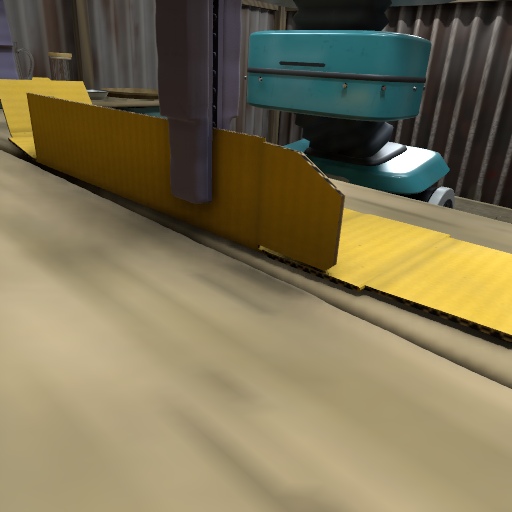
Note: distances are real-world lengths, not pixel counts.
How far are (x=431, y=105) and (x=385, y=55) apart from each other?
87.53 inches

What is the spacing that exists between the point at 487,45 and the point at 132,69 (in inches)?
74.90

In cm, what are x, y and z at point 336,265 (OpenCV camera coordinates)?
(3.9, 0.5, 21.5)

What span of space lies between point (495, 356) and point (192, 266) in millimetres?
134

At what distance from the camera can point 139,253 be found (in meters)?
0.23

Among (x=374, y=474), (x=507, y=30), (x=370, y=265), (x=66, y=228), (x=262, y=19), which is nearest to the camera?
(x=374, y=474)

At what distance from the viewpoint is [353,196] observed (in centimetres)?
35.4

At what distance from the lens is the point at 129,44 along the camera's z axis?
242.5 cm

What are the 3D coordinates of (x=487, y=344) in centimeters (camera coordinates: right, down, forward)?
(8.7, 3.3, 16.7)

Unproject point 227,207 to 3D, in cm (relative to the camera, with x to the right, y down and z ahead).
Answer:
(-1.5, -2.6, 24.0)

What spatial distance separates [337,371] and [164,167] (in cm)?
17.4

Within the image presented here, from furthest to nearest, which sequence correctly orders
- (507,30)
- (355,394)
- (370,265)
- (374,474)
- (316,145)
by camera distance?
(507,30) → (316,145) → (370,265) → (355,394) → (374,474)

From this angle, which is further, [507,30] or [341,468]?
[507,30]

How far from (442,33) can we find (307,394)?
9.229 ft

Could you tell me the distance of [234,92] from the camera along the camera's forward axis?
234 millimetres

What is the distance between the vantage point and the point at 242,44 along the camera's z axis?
2.99 metres

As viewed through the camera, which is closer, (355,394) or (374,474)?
(374,474)

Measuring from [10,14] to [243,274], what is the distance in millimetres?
2389

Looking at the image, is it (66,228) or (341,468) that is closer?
(341,468)

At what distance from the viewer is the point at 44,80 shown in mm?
469

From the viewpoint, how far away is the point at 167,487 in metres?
0.10

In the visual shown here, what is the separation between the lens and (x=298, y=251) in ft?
0.70

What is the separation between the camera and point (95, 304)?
178mm
